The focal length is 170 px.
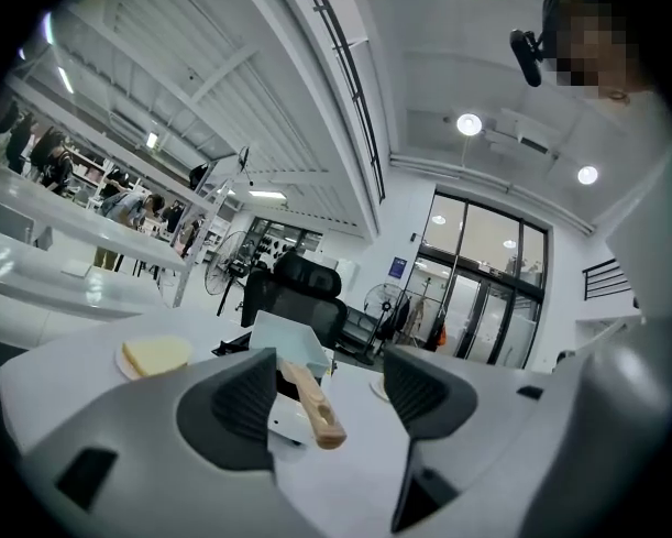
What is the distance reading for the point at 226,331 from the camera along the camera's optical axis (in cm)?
42.1

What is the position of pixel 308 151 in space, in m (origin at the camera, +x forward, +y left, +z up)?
(2.041, 0.380, 1.663)

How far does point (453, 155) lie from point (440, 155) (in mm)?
365

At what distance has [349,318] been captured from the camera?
3492 mm

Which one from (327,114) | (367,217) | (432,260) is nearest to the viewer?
(327,114)

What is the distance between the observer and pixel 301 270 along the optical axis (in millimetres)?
789

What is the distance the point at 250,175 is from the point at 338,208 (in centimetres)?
214.2

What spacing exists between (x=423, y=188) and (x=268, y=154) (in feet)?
12.28

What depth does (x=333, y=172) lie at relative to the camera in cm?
201.7

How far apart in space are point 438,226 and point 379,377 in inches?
164.03

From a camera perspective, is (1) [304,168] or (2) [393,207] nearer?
(1) [304,168]

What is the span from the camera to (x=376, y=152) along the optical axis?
2832 millimetres

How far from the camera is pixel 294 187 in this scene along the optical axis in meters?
3.30

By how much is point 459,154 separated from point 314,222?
440.5cm

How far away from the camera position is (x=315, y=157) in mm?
2148

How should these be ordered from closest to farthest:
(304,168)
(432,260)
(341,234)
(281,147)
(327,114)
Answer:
(327,114) → (281,147) → (304,168) → (432,260) → (341,234)

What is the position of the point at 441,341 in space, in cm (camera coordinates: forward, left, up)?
(274.2, -202.8, -139.0)

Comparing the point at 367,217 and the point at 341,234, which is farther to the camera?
the point at 341,234

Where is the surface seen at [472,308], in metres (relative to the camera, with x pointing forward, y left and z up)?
(3.056, -3.031, -0.876)

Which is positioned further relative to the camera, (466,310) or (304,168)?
(466,310)

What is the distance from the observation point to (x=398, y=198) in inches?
156.37

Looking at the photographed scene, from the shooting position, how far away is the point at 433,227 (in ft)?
12.18

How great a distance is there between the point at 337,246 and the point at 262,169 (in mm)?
2462
